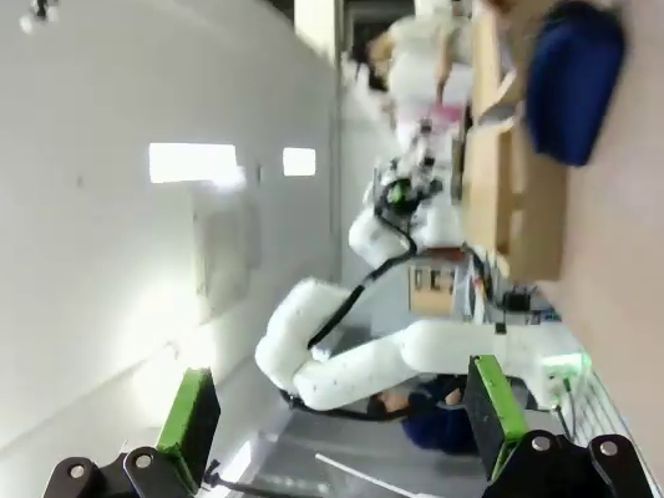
- Would you say the point at (x=4, y=93) sits under 0.63 m away from the camera?
[a] Yes
[b] No
- b
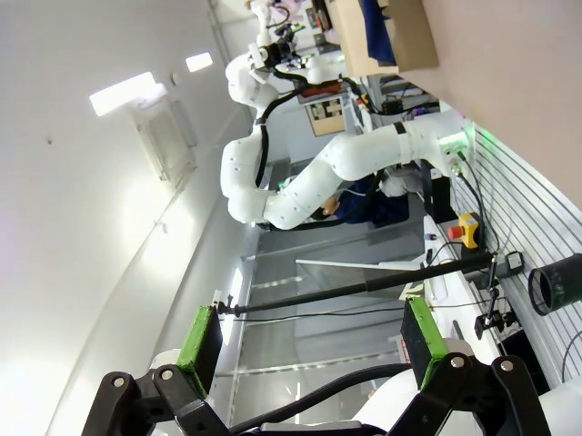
- Would you say the point at (x=135, y=75) sits under 5 m away from the camera?
[a] Yes
[b] No
- a
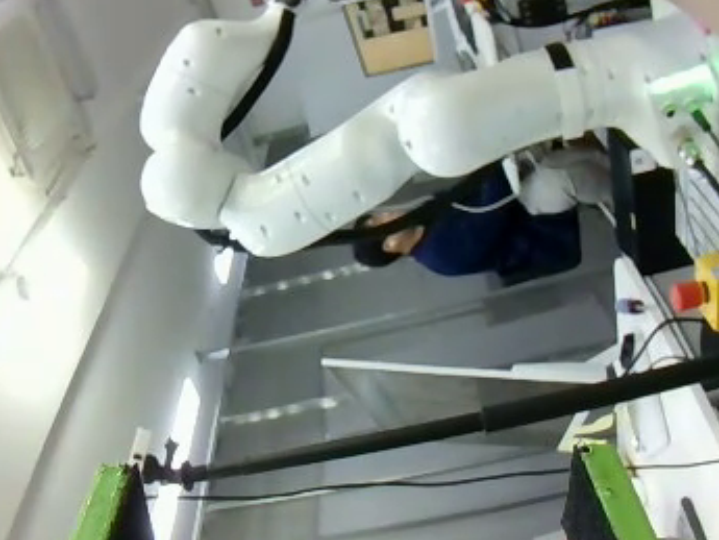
- Would you say the point at (x=407, y=332) sits under 2 m away from the camera?
[a] No
[b] Yes
- a
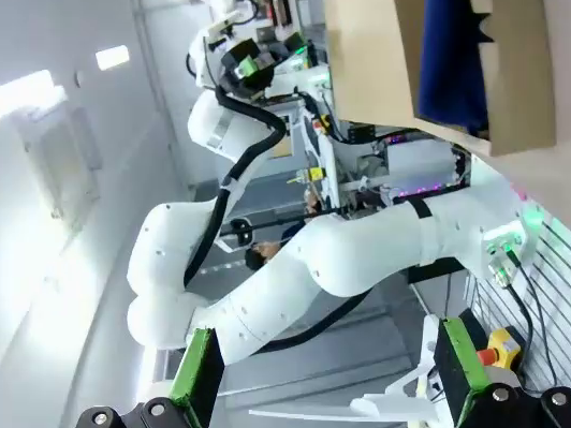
- Would you say the point at (x=104, y=153) sits under 1.8 m away from the camera?
[a] No
[b] Yes
- a
